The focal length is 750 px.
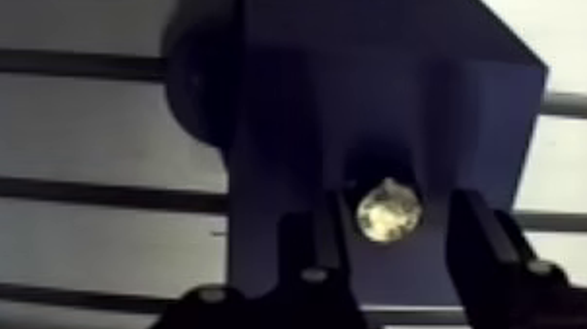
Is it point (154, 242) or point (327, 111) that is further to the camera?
point (154, 242)

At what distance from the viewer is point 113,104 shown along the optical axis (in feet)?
0.810

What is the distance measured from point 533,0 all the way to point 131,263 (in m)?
0.175

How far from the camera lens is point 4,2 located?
0.740ft

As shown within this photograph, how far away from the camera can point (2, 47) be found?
233 mm

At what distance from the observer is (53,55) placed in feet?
0.796

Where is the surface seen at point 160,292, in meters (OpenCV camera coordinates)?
(-0.052, 0.050, 0.286)

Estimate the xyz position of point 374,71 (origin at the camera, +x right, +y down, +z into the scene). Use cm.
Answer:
(1.9, -2.1, 17.0)

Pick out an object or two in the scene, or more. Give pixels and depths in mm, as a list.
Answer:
- bolt [391,211]: 176 mm
- dark blue block [378,96]: 172 mm

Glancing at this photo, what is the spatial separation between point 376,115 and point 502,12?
0.091 meters

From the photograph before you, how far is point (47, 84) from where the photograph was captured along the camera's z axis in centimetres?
24.1

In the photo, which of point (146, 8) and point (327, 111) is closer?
point (327, 111)

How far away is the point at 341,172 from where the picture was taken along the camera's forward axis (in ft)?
0.588

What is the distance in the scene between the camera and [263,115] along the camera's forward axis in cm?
17.2

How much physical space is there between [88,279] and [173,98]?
0.298 ft

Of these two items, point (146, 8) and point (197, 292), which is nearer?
point (197, 292)

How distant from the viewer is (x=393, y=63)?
0.170m

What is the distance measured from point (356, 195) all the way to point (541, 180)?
0.399 feet
